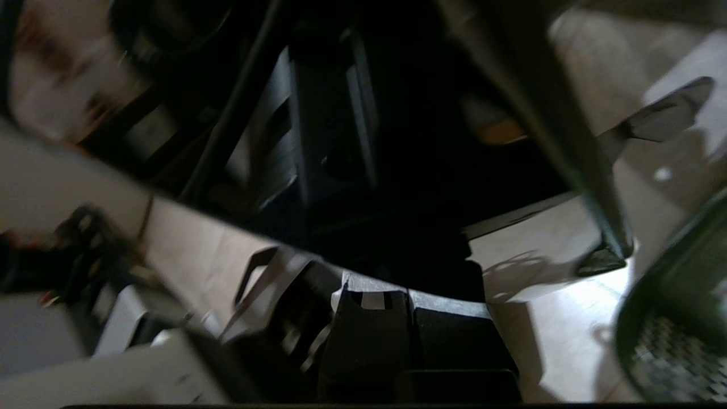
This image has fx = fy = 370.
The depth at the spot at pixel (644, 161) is 21.7 inches.
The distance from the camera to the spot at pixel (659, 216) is 21.1 inches.
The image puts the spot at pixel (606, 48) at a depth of 23.1 inches.
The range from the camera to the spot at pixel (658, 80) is 21.5 inches.
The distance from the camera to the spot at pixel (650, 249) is 21.3 inches.
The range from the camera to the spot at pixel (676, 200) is 20.7 inches.
